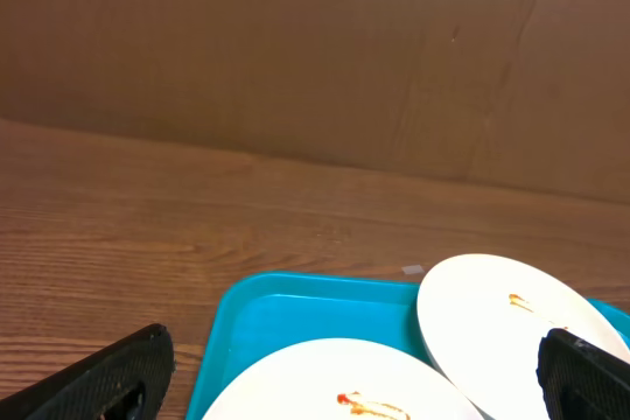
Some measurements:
1. Suppose the lens faces south horizontally: is the white plate at (483, 333) more to the east or west of the image centre?
west
2. The white plate at (483, 333) sits toward which compass direction, east or west, if this photo was taken with the camera level and looking south?
west
